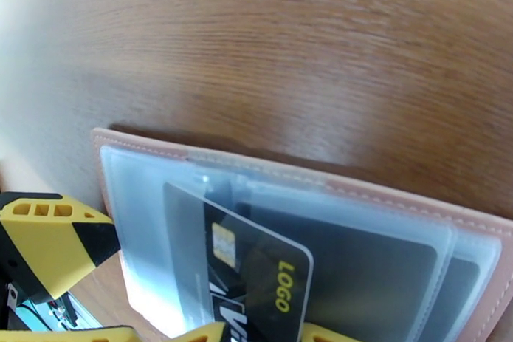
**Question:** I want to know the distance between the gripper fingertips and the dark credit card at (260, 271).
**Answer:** 1.0 in

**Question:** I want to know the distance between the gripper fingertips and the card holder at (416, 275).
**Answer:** 1.8 in

